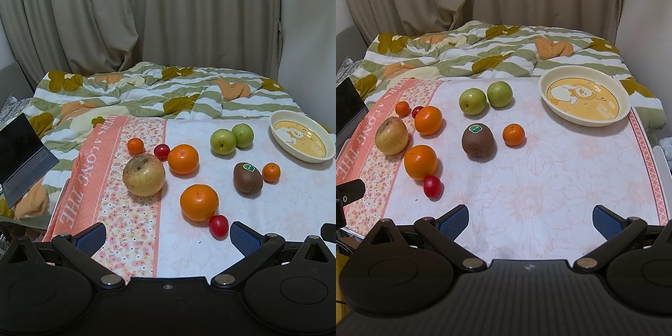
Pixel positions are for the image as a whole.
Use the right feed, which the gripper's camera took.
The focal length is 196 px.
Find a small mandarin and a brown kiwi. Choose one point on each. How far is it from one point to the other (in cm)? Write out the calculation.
Small mandarin: pixel (514, 135), depth ≈ 31.7 cm
Brown kiwi: pixel (477, 140), depth ≈ 29.3 cm
Difference across the image ≈ 5.6 cm
Depth difference = 31.7 − 29.3 = 2.4 cm
Distance = √(difference across the image² + depth difference²) = √(5.6² + 2.4²) = 6.1 cm
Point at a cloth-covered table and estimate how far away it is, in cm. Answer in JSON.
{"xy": [553, 183], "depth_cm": 29.8}
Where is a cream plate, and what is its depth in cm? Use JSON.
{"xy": [584, 95], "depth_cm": 41.0}
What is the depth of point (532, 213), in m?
0.27
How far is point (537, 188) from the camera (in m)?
0.29
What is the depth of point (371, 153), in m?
0.32
